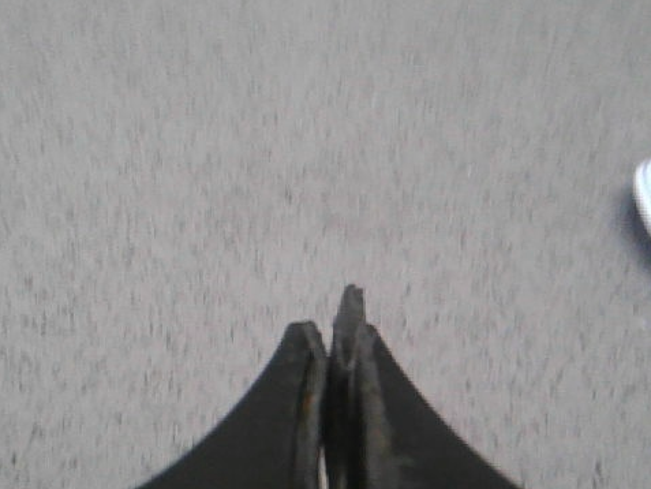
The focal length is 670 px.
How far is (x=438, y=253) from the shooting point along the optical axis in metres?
0.346

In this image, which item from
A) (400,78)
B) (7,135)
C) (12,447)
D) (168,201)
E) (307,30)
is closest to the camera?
(12,447)

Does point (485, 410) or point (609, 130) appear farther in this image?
point (609, 130)

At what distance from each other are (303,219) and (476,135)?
123 millimetres

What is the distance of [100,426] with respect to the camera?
0.946 feet

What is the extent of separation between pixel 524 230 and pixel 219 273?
16.3 cm

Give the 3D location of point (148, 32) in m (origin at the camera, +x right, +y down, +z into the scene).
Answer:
(-0.121, -0.145, 0.458)

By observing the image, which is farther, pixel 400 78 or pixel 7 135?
pixel 400 78

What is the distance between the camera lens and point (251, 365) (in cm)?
30.5

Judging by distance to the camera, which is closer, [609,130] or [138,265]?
[138,265]

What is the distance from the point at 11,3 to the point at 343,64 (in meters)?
0.240

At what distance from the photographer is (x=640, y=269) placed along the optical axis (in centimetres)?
34.2

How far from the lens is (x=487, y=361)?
0.308m

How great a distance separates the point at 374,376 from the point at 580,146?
0.338 metres

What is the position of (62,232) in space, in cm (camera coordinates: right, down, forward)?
(-13.6, -0.6, 35.0)

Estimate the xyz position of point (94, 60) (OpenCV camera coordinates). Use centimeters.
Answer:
(-15.0, -12.0, 43.7)

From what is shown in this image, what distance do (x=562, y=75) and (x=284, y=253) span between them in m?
0.232

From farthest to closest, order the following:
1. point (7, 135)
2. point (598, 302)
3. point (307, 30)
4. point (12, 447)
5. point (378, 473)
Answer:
point (307, 30)
point (7, 135)
point (598, 302)
point (12, 447)
point (378, 473)

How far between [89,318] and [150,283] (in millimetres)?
32

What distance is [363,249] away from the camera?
1.135ft

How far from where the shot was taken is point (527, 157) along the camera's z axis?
39.0 centimetres

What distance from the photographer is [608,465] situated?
0.280 meters

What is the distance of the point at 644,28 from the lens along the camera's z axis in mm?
472
